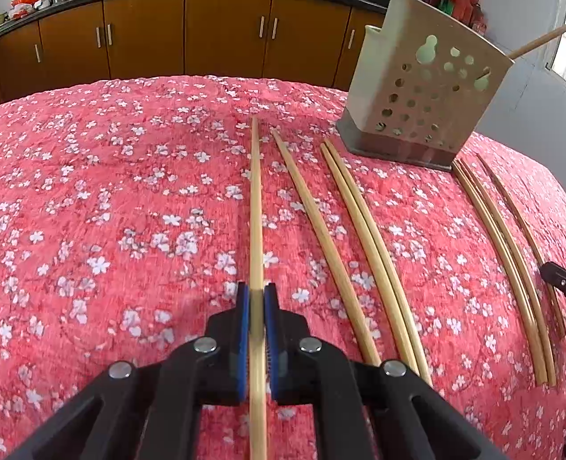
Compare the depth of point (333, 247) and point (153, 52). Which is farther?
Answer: point (153, 52)
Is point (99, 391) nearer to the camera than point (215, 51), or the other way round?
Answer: point (99, 391)
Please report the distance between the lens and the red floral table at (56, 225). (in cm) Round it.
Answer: 13 cm
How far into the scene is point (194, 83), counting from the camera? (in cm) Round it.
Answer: 26 cm
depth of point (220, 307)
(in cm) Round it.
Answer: 12 cm
